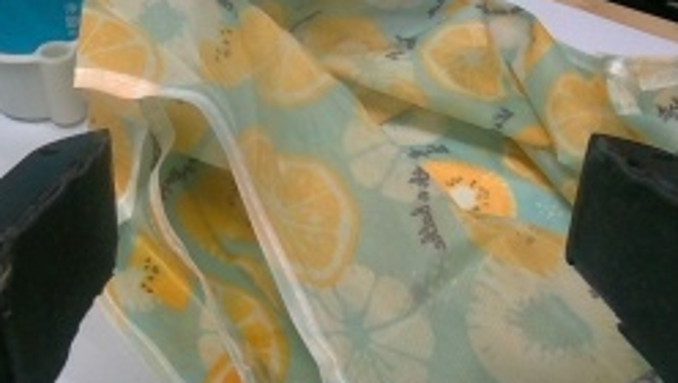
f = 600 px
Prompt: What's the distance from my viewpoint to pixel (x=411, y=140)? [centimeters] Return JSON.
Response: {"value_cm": 28.3}

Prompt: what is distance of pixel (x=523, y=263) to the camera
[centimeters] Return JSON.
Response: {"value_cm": 17.2}

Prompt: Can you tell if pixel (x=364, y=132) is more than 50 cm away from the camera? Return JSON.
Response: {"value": false}

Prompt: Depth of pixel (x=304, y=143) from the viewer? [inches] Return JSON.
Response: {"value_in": 7.7}

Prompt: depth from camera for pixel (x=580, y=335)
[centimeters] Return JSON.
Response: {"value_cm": 16.7}

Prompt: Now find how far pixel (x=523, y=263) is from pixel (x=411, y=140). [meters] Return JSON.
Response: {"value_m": 0.121}

